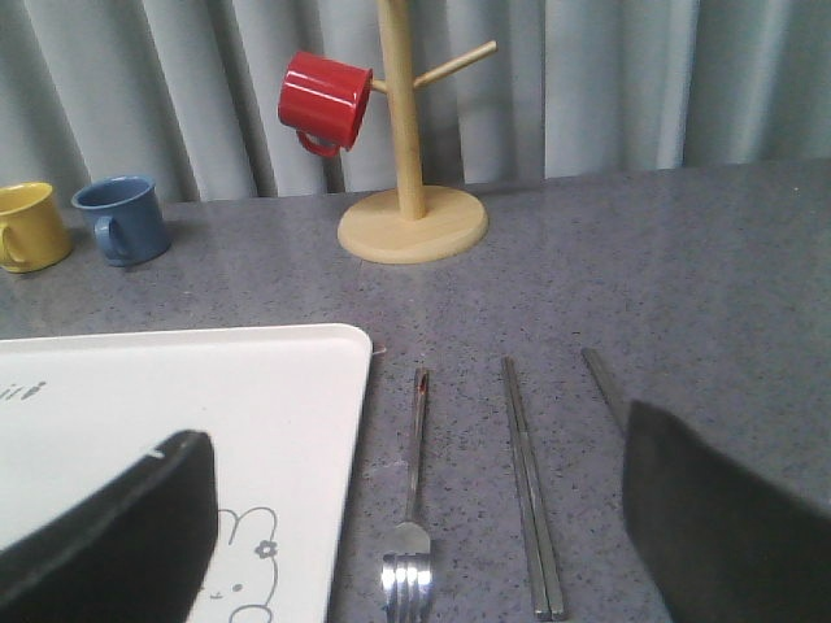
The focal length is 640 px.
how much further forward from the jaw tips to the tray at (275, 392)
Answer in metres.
0.295 metres
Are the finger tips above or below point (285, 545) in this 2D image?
Above
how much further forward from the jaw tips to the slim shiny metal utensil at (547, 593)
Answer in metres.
0.139 metres
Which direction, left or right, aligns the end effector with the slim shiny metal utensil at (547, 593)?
Right
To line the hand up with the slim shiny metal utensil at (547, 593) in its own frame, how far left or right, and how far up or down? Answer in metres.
Right by 0.060 metres, down by 0.168 metres
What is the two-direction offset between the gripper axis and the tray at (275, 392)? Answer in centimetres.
Left by 10.0 centimetres, down by 14.8 centimetres
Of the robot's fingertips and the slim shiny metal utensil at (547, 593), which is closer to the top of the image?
The robot's fingertips
